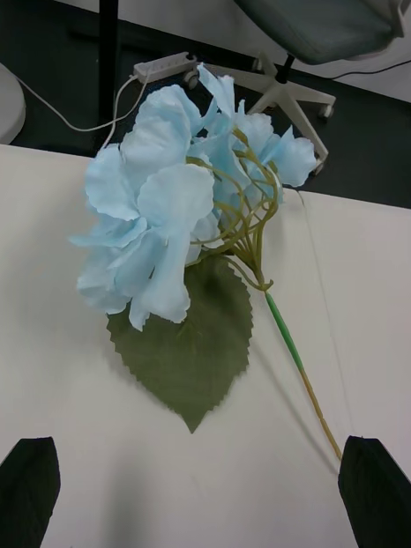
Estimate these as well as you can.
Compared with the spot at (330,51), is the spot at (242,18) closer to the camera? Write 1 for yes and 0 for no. 0
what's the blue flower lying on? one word Table
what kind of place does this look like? It looks like an office or lab with a swivel chair in the background.
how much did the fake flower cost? can't tell from a photo
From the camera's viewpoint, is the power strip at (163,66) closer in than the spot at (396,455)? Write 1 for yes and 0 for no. 0
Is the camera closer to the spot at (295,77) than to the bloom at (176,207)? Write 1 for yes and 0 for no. 0
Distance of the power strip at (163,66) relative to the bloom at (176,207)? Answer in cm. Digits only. 154.0
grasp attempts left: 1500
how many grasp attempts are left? 1500 grasp attempts
